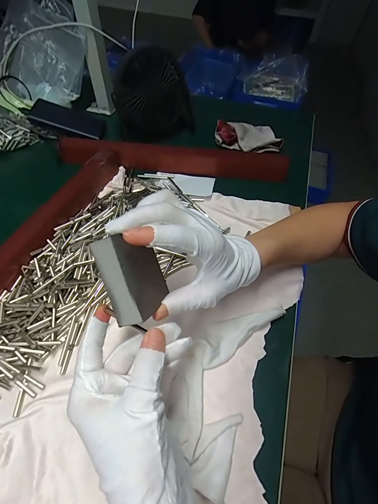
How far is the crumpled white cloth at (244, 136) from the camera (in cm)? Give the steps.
Opposite edges: (214, 132), (283, 143)
Actual span ≈ 13.7 cm
Span in the image = sqrt((283 - 214)^2 + (143 - 132)^2) = 70 px
Focal length ≈ 260 px
Depth = focal length * actual span / span in the image = 260 * 13.7 / 70 = 50.9 cm
